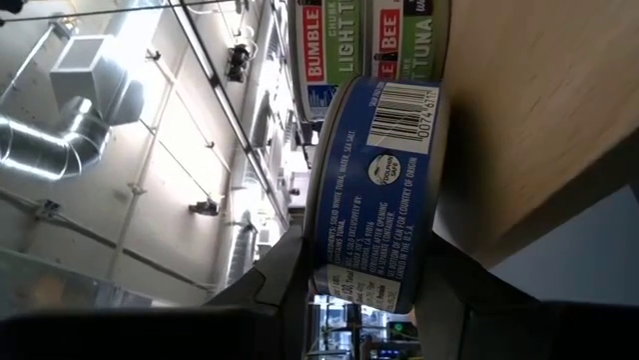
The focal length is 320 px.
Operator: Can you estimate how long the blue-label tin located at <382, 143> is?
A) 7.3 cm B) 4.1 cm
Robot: A
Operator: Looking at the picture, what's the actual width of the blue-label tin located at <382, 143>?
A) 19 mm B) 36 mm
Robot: B
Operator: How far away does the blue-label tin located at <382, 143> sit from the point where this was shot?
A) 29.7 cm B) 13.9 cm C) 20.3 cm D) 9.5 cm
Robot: D
